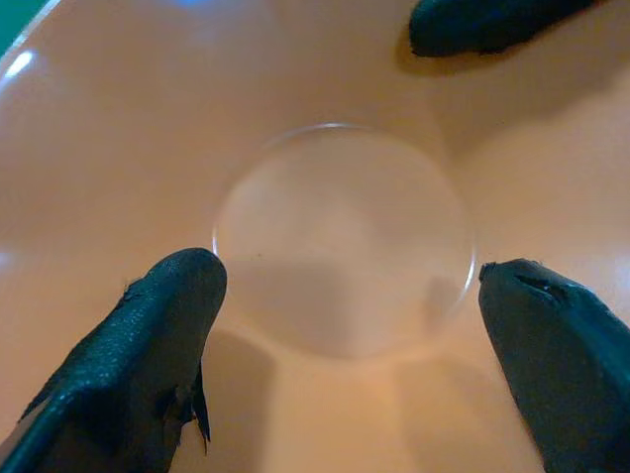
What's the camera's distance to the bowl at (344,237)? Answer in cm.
about 14.0 cm
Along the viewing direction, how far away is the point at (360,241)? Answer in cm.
about 13.9 cm
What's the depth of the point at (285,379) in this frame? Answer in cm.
about 12.1 cm
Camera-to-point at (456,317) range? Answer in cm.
about 12.8 cm
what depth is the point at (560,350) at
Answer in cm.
about 7.0 cm
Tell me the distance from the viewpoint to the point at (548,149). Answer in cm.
about 13.1 cm
